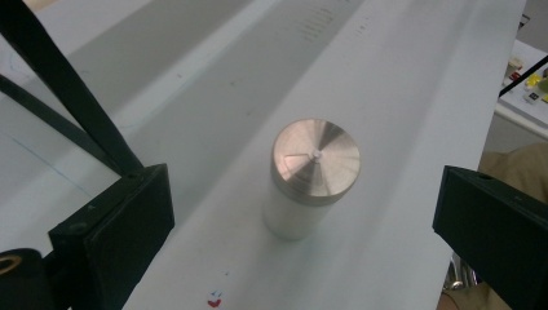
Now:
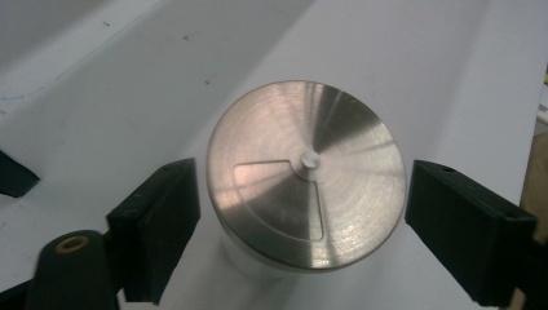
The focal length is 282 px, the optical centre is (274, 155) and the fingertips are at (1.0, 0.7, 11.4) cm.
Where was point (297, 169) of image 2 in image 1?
[311, 158]
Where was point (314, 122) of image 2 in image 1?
[319, 137]
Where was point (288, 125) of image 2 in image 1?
[307, 139]
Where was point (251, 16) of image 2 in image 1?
[277, 65]
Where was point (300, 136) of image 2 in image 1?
[312, 144]
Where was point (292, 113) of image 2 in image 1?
[308, 133]
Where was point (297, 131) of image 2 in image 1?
[311, 141]
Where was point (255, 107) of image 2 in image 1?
[291, 132]
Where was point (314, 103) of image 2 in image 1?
[320, 130]
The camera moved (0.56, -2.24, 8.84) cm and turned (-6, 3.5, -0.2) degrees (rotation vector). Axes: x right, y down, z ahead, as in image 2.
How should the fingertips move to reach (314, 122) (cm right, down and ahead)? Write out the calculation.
Match in image 1: (319, 137)
Lens distortion: small
Corrected for the turn = (319, 137) rotated by (6, -3.5, 0.2) degrees = (302, 107)
Parallax in y = 107 − 122 = -15 px
Pixels from centre = 107 − 155 = -48 px
Depth = (focal length × move down − pixels from centre × move ahead) / parallax = (282 × (-2.24) − (-48) × 8.84) / (-15) = (-631.68 − (-424.32)) / (-15) = -207.36 / (-15) = 13.8 cm
Right of the camera = (x − centre x) × depth / focal length = (314 − 274) × 13.8 / 282 = 2.0 cm
Down from the camera = (y − centre y) × depth / focal length = (122 − 155) × 13.8 / 282 = -1.6 cm
From the fingertips = (right, down, depth) − fingertips = (2.0, -1.6, 13.8) − (1.0, 0.7, 11.4) = (1.0, -2.3, 2.4) cm
If I closed now, would that point be between the fingertips? no
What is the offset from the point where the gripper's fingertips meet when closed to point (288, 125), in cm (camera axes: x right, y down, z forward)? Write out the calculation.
Match in image 1: (307, 139)
Lens distortion: small
Corrected for the turn = (307, 139) rotated by (6, -3.5, 0.2) degrees = (290, 109)
Parallax in y = 109 − 125 = -16 px
Pixels from centre = 109 − 155 = -46 px
Depth = (focal length × move down − pixels from centre × move ahead) / parallax = (282 × (-2.24) − (-46) × 8.84) / (-16) = (-631.68 − (-406.64)) / (-16) = -225.04 / (-16) = 14.1 cm
Right of the camera = (x − centre x) × depth / focal length = (288 − 274) × 14.1 / 282 = 0.7 cm
Down from the camera = (y − centre y) × depth / focal length = (125 − 155) × 14.1 / 282 = -1.5 cm
From the fingertips = (right, down, depth) − fingertips = (0.7, -1.5, 14.1) − (1.0, 0.7, 11.4) = (-0.3, -2.2, 2.7) cm
If I closed now, would that point be between the fingertips? no
